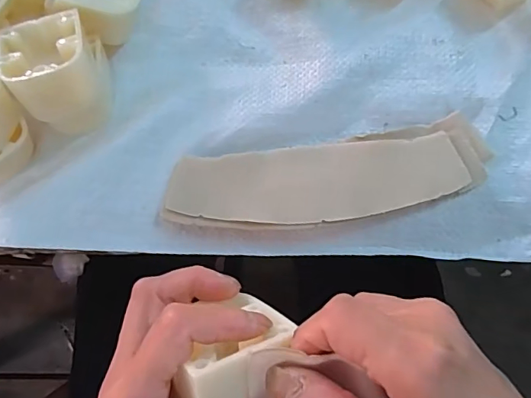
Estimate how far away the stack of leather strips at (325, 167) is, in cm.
29.5
